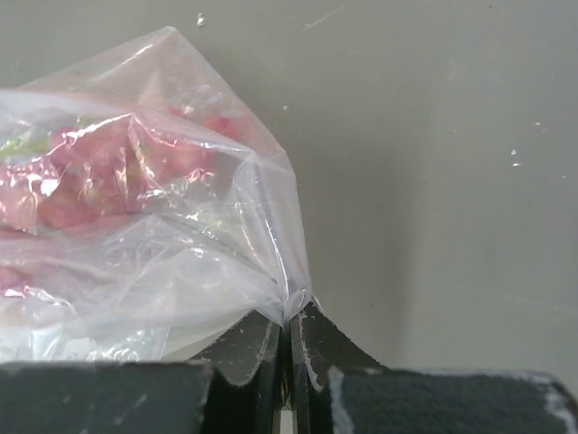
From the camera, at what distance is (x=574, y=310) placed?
0.157 m

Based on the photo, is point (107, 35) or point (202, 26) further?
point (107, 35)

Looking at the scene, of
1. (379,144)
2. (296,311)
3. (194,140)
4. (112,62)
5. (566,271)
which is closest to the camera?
(296,311)

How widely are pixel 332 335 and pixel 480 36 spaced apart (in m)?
0.159

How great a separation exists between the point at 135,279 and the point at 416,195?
15.8 cm

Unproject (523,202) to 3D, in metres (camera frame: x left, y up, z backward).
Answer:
(-0.099, 0.006, -0.167)

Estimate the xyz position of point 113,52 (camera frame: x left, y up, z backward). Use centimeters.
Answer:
(10.8, 10.2, -25.4)

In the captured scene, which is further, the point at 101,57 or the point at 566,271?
the point at 101,57

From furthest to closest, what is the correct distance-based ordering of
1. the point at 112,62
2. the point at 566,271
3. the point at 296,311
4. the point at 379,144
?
the point at 112,62 → the point at 379,144 → the point at 566,271 → the point at 296,311

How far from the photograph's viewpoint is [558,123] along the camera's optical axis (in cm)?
16.6

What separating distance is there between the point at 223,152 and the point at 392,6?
0.368ft

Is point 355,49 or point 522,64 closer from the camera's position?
point 522,64

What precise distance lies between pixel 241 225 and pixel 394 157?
8.5cm

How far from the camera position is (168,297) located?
22.1 centimetres

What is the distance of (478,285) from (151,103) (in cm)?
20.2

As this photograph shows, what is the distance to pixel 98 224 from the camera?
0.240 meters

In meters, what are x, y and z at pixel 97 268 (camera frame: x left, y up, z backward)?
(0.114, -0.031, -0.240)

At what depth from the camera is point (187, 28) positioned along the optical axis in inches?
9.32

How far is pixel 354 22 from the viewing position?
7.94 inches

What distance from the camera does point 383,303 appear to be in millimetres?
183

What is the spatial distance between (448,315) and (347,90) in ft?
0.381

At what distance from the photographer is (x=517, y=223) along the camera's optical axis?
167 millimetres

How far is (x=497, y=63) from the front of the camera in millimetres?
177
